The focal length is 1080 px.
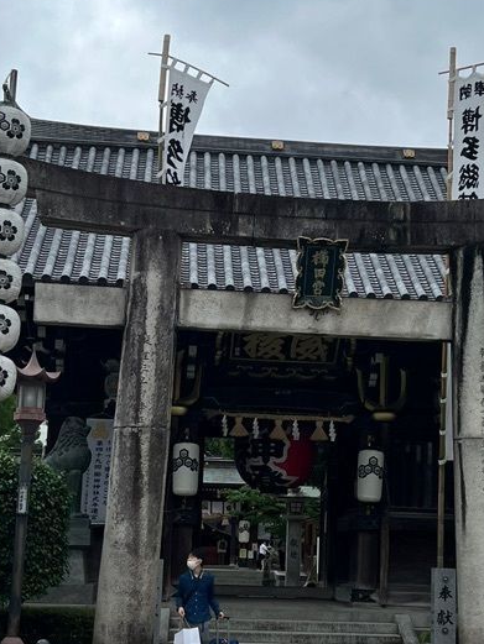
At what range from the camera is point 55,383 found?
2375cm

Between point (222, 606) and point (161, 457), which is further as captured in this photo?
point (222, 606)

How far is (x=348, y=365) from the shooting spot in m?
23.7

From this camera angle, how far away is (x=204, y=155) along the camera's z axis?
29614 mm

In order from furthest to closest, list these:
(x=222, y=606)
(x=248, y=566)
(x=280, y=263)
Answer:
1. (x=248, y=566)
2. (x=280, y=263)
3. (x=222, y=606)

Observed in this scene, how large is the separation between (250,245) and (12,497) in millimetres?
5904

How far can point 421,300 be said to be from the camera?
734 inches

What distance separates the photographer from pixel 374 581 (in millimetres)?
23388

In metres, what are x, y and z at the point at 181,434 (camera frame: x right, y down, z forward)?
(-1.32, 2.47, 23.57)

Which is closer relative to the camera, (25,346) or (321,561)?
(25,346)

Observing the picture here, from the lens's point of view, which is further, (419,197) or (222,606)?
(419,197)

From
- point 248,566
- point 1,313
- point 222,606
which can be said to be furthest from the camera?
point 248,566

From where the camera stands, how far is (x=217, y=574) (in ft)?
151

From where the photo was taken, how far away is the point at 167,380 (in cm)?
1782

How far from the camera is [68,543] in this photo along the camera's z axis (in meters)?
20.6

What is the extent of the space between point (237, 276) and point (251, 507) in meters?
24.5

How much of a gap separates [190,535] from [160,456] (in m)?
6.82

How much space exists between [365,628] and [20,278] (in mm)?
9305

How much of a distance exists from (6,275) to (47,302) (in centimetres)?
111

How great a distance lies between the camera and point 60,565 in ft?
61.4

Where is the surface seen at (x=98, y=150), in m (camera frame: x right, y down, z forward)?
(-3.86, -4.64, 29.28)

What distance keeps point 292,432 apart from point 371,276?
13.1 ft

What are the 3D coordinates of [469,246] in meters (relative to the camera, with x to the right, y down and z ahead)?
(3.96, -1.31, 18.58)
